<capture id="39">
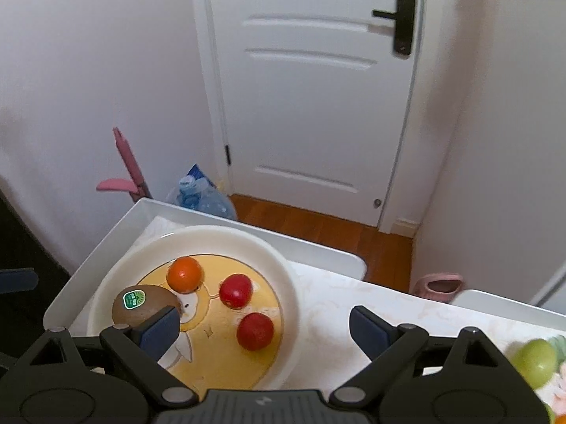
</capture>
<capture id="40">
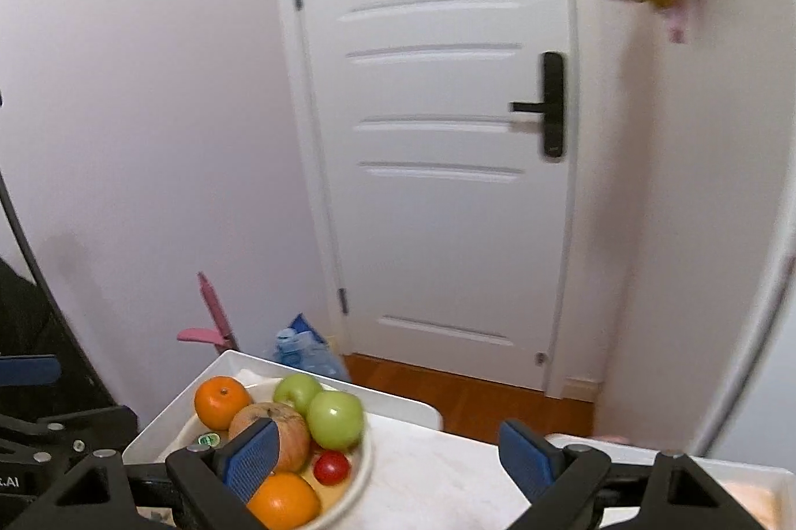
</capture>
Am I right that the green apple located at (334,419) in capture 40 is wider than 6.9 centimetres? No.
